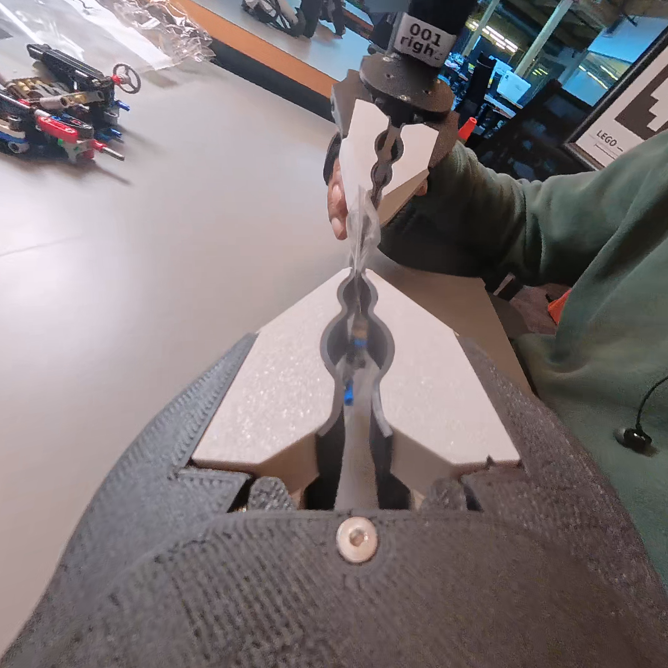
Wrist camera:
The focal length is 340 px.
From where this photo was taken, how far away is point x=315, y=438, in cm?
roughly 7.2cm

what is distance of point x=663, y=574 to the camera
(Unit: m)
roughly 0.210m

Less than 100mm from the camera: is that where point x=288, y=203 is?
no

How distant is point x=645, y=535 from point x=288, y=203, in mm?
roughly 395mm

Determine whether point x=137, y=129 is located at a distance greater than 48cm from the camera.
no

